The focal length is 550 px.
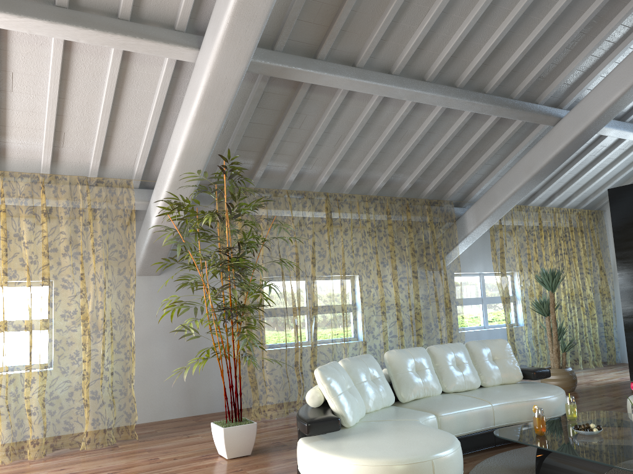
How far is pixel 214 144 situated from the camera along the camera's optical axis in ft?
15.8

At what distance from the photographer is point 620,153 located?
26.7 ft

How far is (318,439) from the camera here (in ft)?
11.2

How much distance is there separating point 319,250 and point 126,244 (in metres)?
4.10

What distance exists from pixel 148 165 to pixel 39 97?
1.28 m

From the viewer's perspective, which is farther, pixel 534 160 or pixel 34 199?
pixel 34 199

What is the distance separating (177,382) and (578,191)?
6.75 m

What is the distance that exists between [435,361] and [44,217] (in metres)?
15.9

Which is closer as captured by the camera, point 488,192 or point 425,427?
point 425,427

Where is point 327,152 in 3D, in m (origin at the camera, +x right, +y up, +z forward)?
(0.13, 0.97, 6.24)

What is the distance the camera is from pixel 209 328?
187 inches

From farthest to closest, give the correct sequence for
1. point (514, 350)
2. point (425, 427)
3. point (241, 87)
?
point (514, 350) > point (241, 87) > point (425, 427)

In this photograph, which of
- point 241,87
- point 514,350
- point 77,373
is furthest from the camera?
point 514,350

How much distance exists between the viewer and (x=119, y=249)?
458 inches

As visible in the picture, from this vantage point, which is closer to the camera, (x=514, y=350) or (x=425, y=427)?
(x=425, y=427)

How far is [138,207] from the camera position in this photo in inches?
226

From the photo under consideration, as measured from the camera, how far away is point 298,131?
582 centimetres

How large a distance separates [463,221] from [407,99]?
9.41 ft

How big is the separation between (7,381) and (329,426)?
13683 mm

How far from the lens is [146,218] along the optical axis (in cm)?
577

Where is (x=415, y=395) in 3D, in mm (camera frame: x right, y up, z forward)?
(810, -1299, 4475)

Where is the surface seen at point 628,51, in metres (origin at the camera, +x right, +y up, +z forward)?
(3.51, 2.09, 6.17)

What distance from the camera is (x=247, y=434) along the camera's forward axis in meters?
4.50
